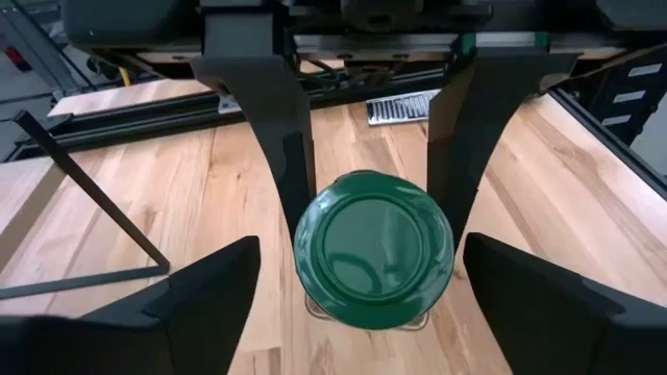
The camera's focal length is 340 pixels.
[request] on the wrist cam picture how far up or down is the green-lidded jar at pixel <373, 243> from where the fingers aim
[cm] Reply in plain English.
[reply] That's 1.1cm up, gripper frame.
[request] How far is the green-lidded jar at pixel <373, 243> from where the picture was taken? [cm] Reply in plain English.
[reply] It's about 9.0cm away.
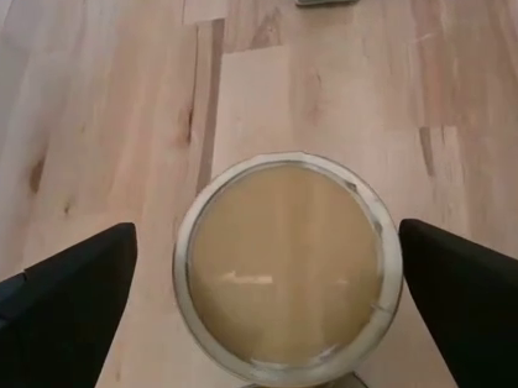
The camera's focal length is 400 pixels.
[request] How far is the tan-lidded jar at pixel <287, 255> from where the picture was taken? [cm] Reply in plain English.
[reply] It's about 9.7cm away.
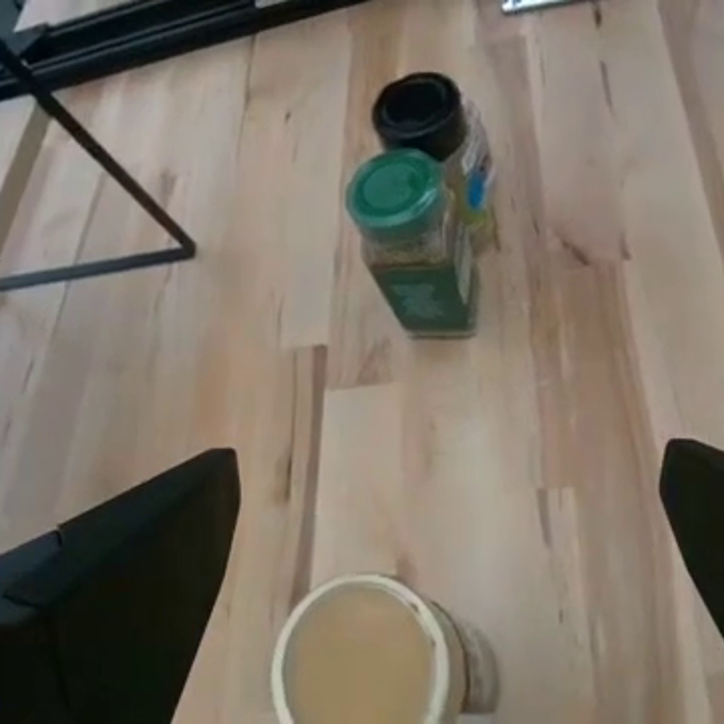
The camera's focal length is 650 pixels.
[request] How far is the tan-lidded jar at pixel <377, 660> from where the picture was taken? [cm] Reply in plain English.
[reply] It's about 20.1cm away.
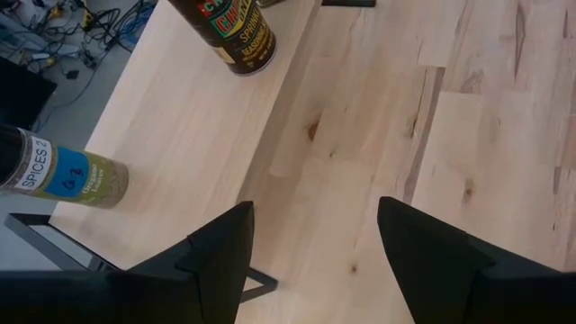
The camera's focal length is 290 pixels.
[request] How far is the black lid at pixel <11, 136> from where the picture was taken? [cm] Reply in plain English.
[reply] It's about 18.9cm away.
